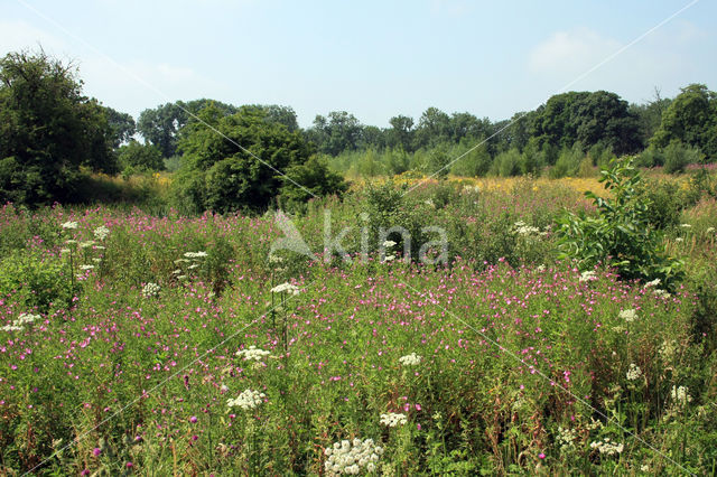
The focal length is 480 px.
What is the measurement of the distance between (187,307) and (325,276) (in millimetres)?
1736

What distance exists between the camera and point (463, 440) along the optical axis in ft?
10.7

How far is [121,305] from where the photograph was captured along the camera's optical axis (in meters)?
4.99

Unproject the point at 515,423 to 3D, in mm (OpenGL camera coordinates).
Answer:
(1070, -1261, -3271)

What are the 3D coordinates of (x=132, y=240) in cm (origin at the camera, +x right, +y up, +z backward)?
(-334, -2, -712)

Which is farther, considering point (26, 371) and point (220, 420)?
point (26, 371)

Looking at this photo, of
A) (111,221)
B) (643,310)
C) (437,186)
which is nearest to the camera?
(643,310)

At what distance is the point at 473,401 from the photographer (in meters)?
3.31

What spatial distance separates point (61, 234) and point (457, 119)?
1838 inches

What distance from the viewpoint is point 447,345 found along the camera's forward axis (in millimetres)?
3439

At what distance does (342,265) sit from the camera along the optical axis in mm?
6520

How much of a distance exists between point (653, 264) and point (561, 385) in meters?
2.68

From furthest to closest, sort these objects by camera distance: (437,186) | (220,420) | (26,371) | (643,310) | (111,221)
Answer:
1. (437,186)
2. (111,221)
3. (643,310)
4. (26,371)
5. (220,420)

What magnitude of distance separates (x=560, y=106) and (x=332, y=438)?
173 ft

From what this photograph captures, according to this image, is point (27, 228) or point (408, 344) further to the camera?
point (27, 228)

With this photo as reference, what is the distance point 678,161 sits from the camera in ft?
74.6

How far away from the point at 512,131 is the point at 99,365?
5142cm

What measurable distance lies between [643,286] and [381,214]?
11.7ft

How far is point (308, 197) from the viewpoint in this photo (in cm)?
1230

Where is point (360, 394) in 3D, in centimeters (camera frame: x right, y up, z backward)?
(1, -101, -310)

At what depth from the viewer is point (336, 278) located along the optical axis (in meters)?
5.50

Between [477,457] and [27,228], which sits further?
[27,228]

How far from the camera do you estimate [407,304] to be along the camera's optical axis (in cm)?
430
